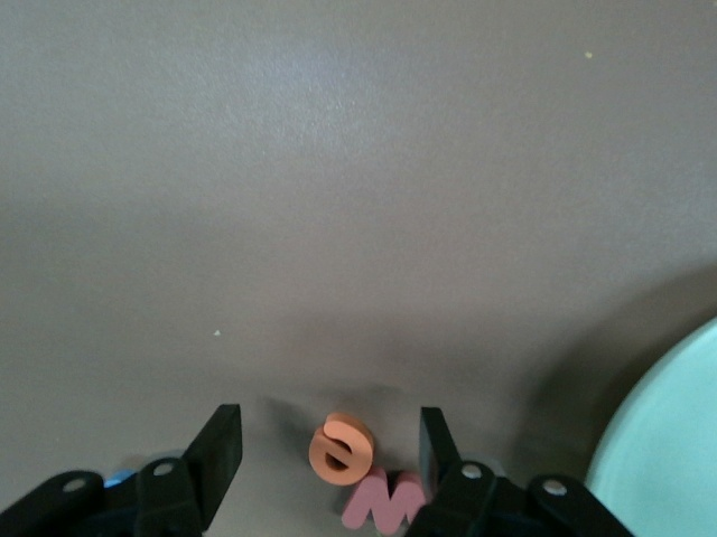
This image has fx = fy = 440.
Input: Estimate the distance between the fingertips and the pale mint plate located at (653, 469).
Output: 11.9 cm
